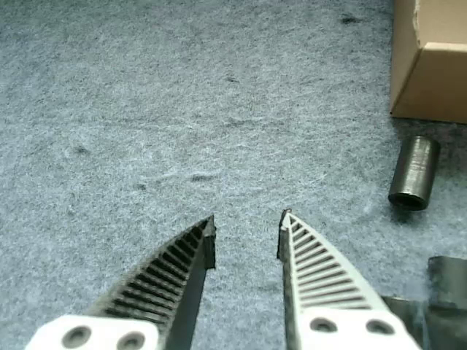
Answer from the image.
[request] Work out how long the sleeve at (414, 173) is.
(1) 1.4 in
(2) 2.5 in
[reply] (1)
